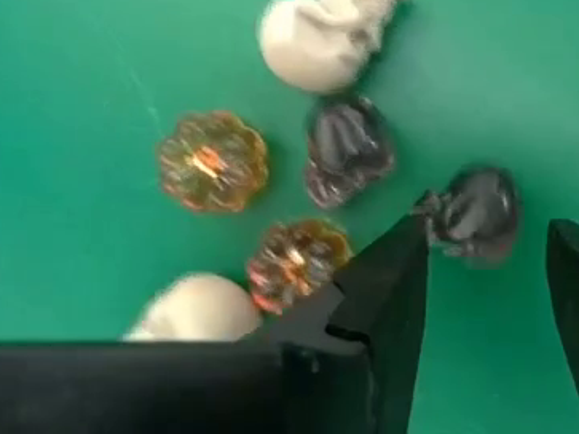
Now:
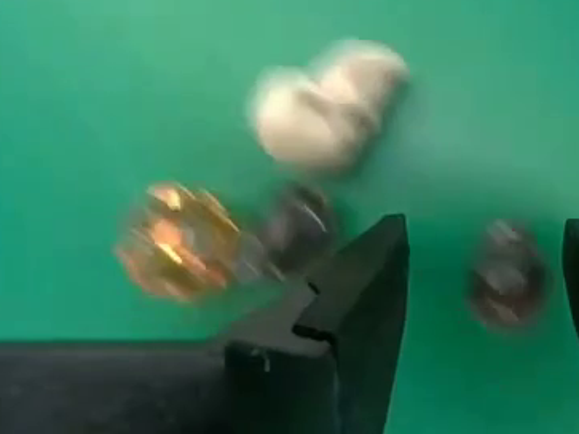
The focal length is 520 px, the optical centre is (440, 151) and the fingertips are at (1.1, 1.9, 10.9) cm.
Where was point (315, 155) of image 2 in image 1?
[322, 80]
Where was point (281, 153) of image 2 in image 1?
[290, 75]
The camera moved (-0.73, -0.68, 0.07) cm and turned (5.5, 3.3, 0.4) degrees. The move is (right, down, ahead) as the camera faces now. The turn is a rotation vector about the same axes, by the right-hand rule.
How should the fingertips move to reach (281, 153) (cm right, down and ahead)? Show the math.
Same point in image 1: (290, 75)
Lens distortion: small
With the camera's turn undone = (290, 75) rotated by (-5.5, -3.3, -0.4) degrees = (258, 126)
Disparity in y = 126 − 153 = -27 px
Pixels from centre = 126 − 151 = -25 px
Depth = (focal length × move down − pixels from centre × move ahead) / disparity = (520 × (-0.68) − (-25) × 0.07) / (-27) = (-353.6 − (-1.75)) / (-27) = -351.85 / (-27) = 13.0 cm
Right of the camera = (x − centre x) × depth / focal length = (281 − 440) × 13.0 / 520 = -4.0 cm
Down from the camera = (y − centre y) × depth / focal length = (153 − 151) × 13.0 / 520 = 0.1 cm
From the fingertips = (right, down, depth) − fingertips = (-4.0, 0.1, 13.0) − (1.1, 1.9, 10.9) = (-5.1, -1.8, 2.1) cm
Is that point where the fingertips would close? no
